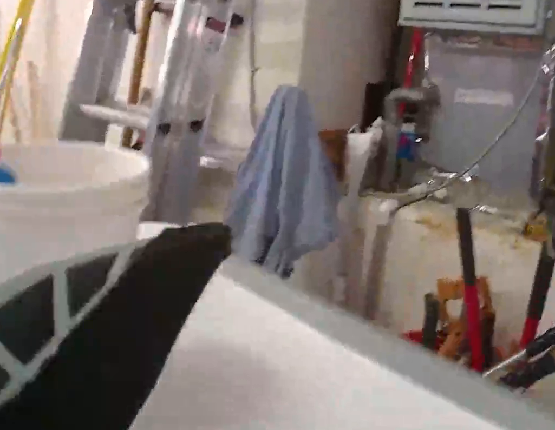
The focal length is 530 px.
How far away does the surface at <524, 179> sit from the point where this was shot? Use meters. 1.26 m
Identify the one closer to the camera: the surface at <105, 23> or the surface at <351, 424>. The surface at <351, 424>
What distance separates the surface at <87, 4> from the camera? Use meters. 2.01 m
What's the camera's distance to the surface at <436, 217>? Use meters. 1.27 m
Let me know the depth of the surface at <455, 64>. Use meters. 1.30 m
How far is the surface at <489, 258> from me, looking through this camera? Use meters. 1.16 m
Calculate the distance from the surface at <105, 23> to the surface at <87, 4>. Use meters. 0.76 m
